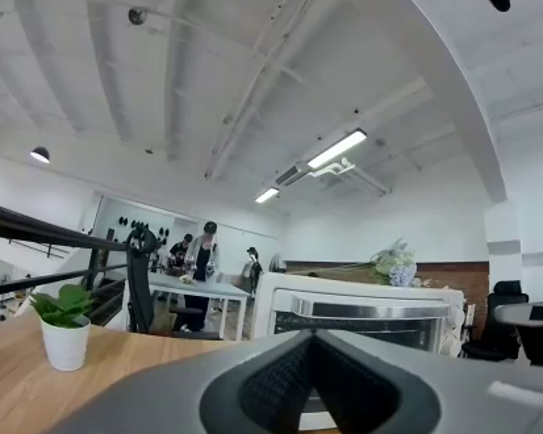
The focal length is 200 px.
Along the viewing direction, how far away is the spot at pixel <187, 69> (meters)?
It's 2.739 m away.
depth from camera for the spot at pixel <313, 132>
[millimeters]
Its depth is about 3360 mm.
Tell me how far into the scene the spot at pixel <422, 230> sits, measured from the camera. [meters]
That's 2.618 m.
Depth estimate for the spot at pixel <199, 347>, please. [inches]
I'd say 22.2 in.
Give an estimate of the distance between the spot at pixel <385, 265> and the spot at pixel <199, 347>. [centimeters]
61.1 cm or so.
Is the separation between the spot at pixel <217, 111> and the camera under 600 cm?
Yes.
